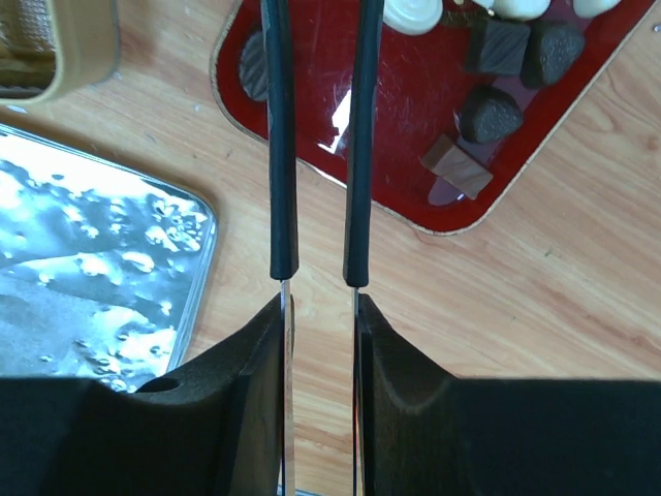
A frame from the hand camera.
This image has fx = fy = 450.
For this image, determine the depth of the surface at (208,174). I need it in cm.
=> 24.8 cm
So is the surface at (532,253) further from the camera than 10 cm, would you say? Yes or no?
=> yes
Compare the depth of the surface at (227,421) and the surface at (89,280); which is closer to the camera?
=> the surface at (227,421)
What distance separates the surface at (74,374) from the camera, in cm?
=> 30.1 cm
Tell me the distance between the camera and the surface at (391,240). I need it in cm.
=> 27.7 cm
